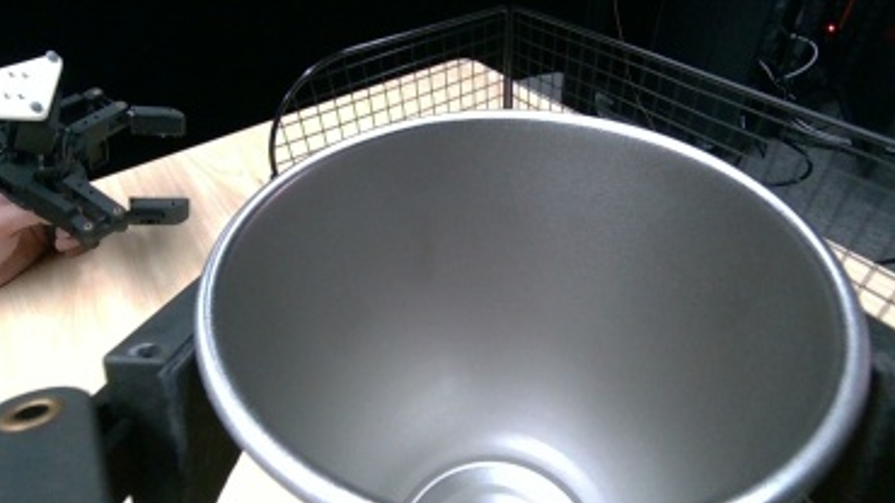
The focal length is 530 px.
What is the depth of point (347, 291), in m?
0.10
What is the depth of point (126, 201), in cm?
51.4
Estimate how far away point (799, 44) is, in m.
1.61
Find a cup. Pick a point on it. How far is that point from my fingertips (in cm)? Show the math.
Where the fingertips would meet: pixel (483, 267), depth: about 11.2 cm
Cup: pixel (535, 322), depth: about 12.4 cm
Ahead = object depth - fingertip depth = 12.4 - 11.2 = 1.2 cm
Right of the fingertips: about 1.3 cm
Down from the fingertips: about 1.4 cm
Total distance = sqrt(ahead^2 + right^2 + down^2) = sqrt(1.2^2 + 1.3^2 + 1.4^2) = 2.3 cm
